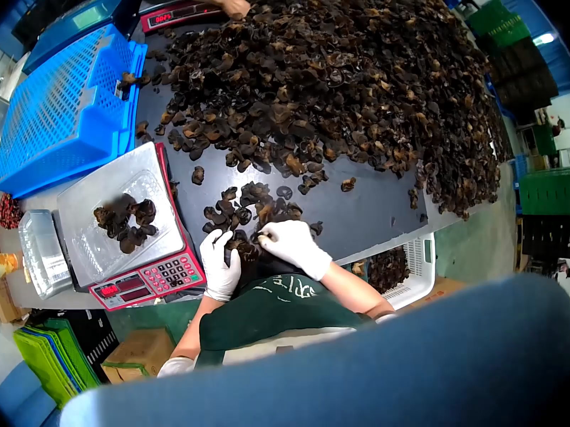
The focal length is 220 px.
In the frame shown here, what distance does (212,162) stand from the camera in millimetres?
478

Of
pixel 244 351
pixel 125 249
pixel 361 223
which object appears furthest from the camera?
pixel 361 223

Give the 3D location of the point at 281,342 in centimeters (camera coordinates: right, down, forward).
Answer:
(-0.3, 16.1, 24.1)

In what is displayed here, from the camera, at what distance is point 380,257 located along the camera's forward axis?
987 millimetres

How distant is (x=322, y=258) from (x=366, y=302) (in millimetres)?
126

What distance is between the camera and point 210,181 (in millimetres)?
470

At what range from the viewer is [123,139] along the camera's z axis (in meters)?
0.41

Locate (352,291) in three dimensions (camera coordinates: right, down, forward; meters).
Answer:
(0.129, 0.147, 0.381)

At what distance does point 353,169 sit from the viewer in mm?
537

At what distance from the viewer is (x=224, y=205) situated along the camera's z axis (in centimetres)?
45.8

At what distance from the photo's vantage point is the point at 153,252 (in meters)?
0.35

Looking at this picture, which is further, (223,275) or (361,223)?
(361,223)

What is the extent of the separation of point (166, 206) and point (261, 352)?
11.36 inches

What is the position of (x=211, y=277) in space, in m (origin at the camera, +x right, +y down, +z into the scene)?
(-0.143, 0.125, 0.396)

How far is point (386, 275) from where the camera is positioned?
97.3 cm

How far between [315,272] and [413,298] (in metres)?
0.77

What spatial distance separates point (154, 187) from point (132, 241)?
107 millimetres

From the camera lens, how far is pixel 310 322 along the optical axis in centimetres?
23.8

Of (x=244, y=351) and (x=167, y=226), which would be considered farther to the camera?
(x=167, y=226)

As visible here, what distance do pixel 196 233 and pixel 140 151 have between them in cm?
21.9

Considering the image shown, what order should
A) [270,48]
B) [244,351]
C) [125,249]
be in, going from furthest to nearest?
[270,48] > [125,249] > [244,351]

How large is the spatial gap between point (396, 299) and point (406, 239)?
0.49 metres
